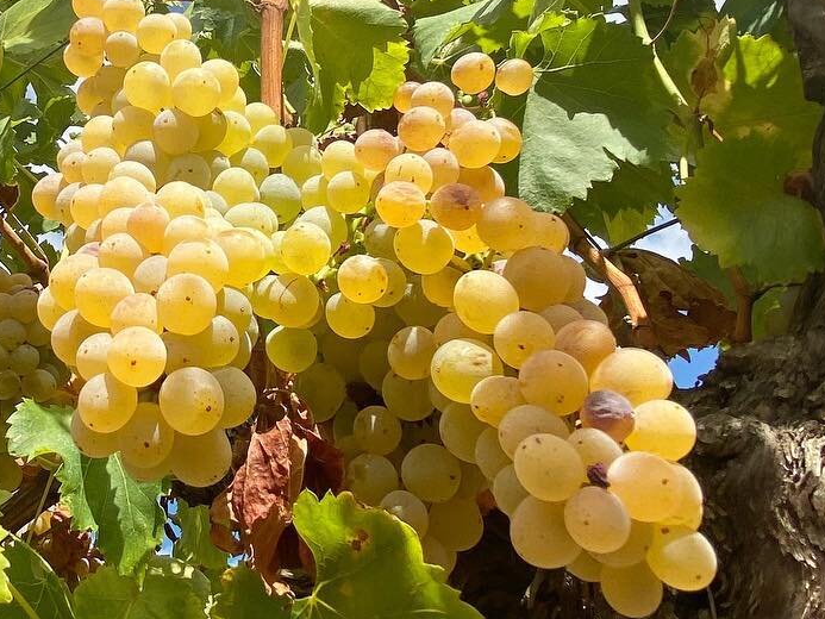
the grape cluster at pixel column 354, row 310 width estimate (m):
0.160
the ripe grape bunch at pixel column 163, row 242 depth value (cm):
44.1
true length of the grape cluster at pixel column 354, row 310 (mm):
237
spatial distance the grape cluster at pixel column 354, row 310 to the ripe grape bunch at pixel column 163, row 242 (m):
0.063
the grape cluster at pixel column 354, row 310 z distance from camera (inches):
17.5
